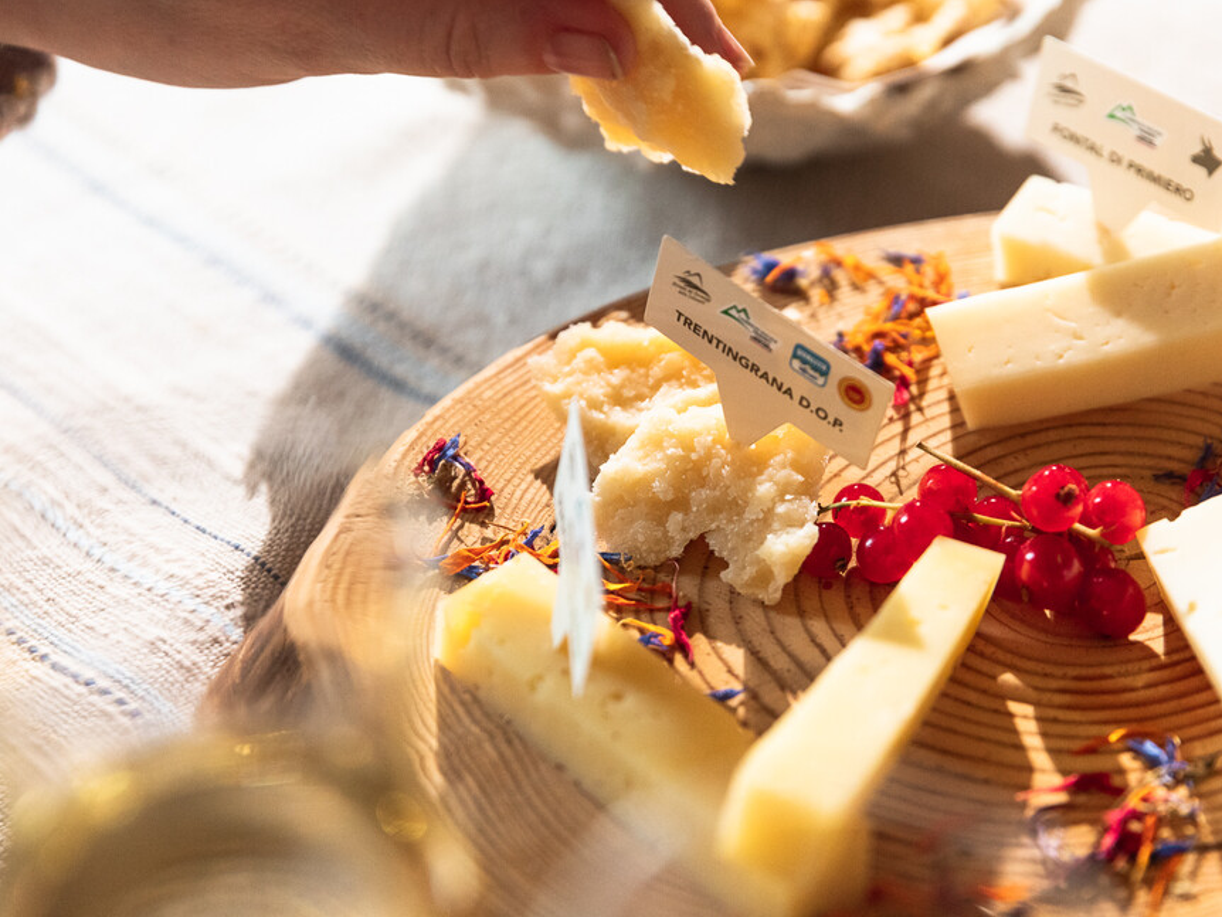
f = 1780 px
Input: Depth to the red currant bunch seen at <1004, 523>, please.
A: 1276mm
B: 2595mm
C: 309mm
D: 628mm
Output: C
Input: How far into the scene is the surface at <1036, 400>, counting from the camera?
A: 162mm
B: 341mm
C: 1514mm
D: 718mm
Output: B
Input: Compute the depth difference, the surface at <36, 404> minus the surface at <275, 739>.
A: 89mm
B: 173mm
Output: B
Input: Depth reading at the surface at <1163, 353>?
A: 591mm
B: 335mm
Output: B
